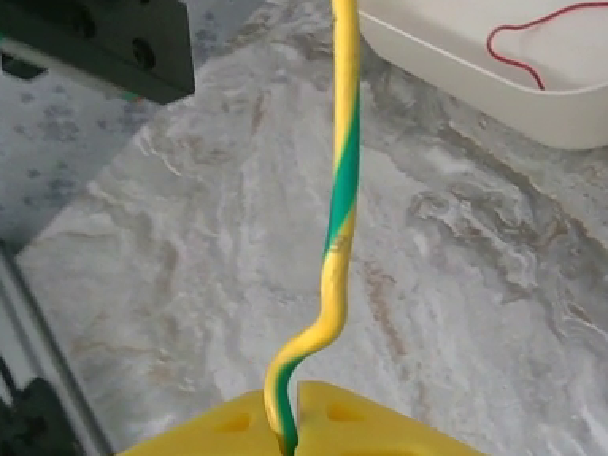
Q: Is it pixel (153, 156) or pixel (502, 331) that's farther from the camera?
A: pixel (153, 156)
Q: Tell me the distance between the camera and pixel (521, 237).
A: 39.2 cm
Q: Give the 3D distance separating pixel (153, 156) and pixel (527, 332).
A: 37.6 cm
Q: What depth does the camera see pixel (242, 116) at?
A: 55.9 cm
Q: From the camera, how far is pixel (259, 170)?
A: 51.8 cm
